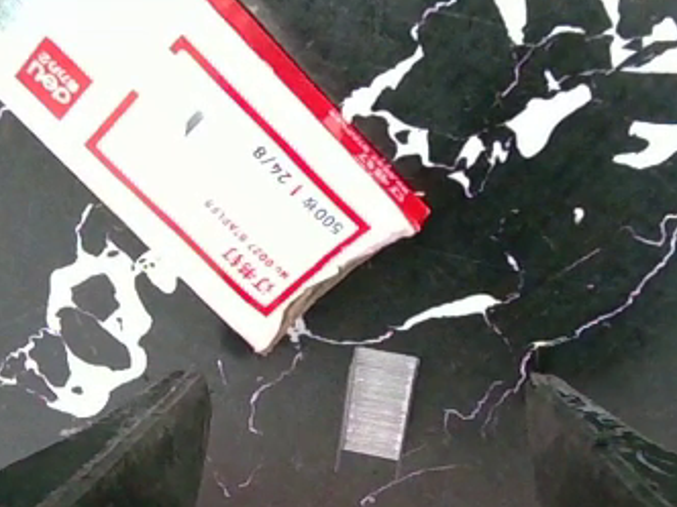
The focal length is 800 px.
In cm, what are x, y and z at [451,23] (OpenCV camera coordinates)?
(1.8, -3.6, 12.7)

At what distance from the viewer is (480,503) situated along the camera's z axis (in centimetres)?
16.2

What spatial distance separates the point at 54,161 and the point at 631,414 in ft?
0.388

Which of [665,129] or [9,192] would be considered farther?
[9,192]

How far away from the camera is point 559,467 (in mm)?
125

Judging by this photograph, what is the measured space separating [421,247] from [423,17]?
4.0 centimetres

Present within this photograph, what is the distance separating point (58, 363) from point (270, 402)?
0.152 feet

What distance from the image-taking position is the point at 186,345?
0.528 ft

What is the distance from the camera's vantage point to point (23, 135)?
150 mm

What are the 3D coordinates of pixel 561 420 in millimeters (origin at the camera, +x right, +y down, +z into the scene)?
(36, 27, 125)

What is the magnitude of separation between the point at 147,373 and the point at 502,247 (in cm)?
7.8

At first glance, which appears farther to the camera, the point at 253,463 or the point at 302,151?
the point at 253,463

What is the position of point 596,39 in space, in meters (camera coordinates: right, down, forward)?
(0.040, -0.033, 0.123)

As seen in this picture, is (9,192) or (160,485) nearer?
(160,485)

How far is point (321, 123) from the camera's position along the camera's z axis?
0.126m

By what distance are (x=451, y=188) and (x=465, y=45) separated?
24 mm

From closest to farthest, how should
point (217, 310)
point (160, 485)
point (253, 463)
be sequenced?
point (160, 485), point (217, 310), point (253, 463)

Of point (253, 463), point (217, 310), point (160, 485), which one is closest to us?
point (160, 485)

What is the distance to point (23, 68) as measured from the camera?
132 mm

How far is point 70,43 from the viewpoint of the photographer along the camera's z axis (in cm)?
12.9

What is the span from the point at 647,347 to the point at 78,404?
11.8 cm

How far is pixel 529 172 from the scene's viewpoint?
0.438ft

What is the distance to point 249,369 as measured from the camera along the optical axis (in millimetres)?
160
